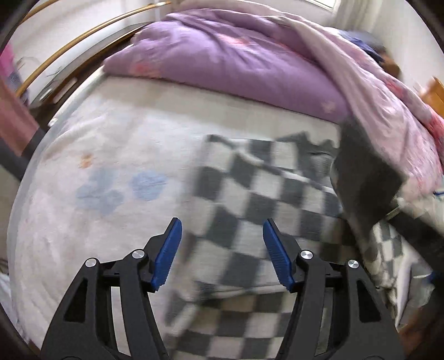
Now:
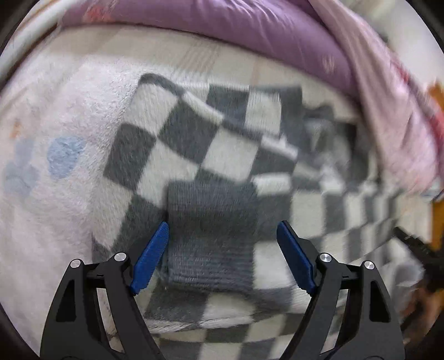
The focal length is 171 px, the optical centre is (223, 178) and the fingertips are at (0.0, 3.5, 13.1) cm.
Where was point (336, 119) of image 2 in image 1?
[335, 150]
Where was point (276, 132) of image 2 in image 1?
[291, 168]
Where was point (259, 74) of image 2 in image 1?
[278, 125]
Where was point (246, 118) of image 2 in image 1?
[272, 160]
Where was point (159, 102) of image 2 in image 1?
[222, 153]
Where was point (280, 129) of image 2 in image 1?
[293, 165]
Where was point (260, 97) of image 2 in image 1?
[280, 145]
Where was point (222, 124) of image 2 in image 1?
[259, 165]
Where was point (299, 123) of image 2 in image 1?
[306, 160]
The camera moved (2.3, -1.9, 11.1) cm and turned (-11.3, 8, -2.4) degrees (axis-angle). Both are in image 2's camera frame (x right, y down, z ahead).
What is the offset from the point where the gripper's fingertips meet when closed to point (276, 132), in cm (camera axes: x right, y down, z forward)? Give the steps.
In image 1: (291, 168)
Lens distortion: small
Without the rotation = (291, 168) rotated by (11.3, -8, 2.4) degrees = (267, 137)
Parallax in x = 267 - 276 = -9 px, too small to triangulate
Estimated depth ≈ 18.7 cm
Right of the camera ≈ 6.2 cm
Down from the camera ≈ -5.4 cm
Offset = (right, down, depth) - fingertips = (6.2, -5.4, 18.7) - (0.0, 3.5, 13.1) = (6.2, -8.9, 5.6) cm
Is that point where the fingertips would close? no
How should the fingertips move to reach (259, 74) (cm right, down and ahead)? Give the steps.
In image 1: (278, 125)
Lens distortion: too large to triangulate
Estimated depth ≈ 22.8 cm
Right of the camera ≈ 5.7 cm
Down from the camera ≈ -16.4 cm
Offset = (right, down, depth) - fingertips = (5.7, -16.4, 22.8) - (0.0, 3.5, 13.1) = (5.7, -19.9, 9.7) cm
Is that point where the fingertips would close? no
